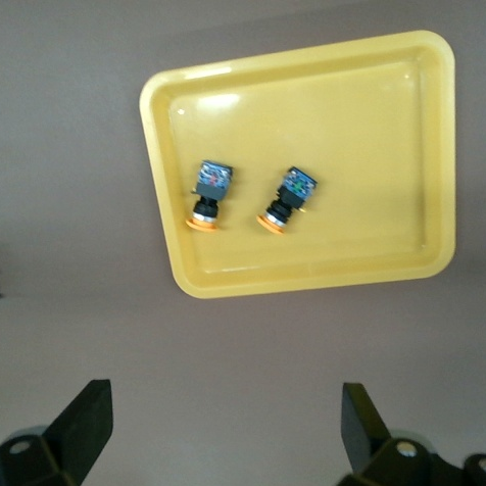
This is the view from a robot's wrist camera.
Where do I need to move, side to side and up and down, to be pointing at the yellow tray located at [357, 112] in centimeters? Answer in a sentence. To point right at the yellow tray, I need to shift 12.8 cm right and 17.7 cm up.
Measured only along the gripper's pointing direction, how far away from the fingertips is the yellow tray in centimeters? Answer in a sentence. Along the gripper's pointing direction, the yellow tray lies ahead of the fingertips by 30.2 cm.
